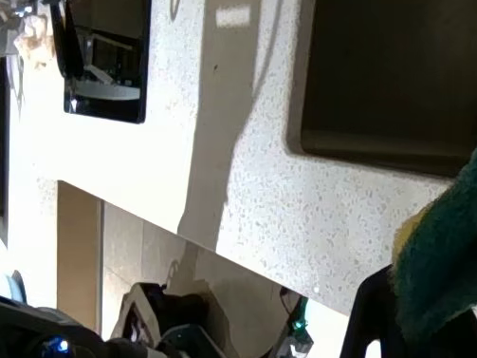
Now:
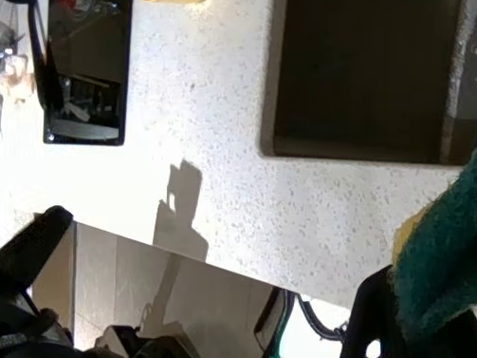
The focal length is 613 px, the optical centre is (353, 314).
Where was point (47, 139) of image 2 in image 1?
[69, 105]
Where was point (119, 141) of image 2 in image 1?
[140, 116]
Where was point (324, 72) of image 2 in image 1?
[358, 58]
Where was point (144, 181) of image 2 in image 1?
[166, 164]
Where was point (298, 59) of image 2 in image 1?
[329, 45]
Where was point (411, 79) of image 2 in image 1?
[452, 62]
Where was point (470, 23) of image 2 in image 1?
out of view
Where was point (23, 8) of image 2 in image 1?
out of view
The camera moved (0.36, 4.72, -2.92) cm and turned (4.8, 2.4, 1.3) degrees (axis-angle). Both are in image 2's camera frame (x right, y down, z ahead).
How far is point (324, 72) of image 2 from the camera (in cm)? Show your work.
Match in image 1: (358, 58)
Lens distortion: small
With the camera's turn undone = (358, 58) rotated by (-4.8, -2.4, -1.3) degrees = (327, 116)
Disparity in y = 116 - 72 = 44 px
Pixels from centre = 116 - 314 = -198 px
Depth = (focal length * move down - pixels from centre * move ahead) / disparity = (613 * 4.72 - (-198) * (-2.92)) / 44 = (2893.36 - 578.16) / 44 = 2315.2 / 44 = 52.6 cm
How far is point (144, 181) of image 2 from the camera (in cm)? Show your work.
Match in image 1: (166, 164)
Lens distortion: small
With the camera's turn undone = (166, 164) rotated by (-4.8, -2.4, -1.3) degrees = (138, 220)
Disparity in y = 220 - 181 = 39 px
Pixels from centre = 220 - 314 = -94 px
Depth = (focal length * move down - pixels from centre * move ahead) / disparity = (613 * 4.72 - (-94) * (-2.92)) / 39 = (2893.36 - 274.48) / 39 = 2618.88 / 39 = 67.2 cm
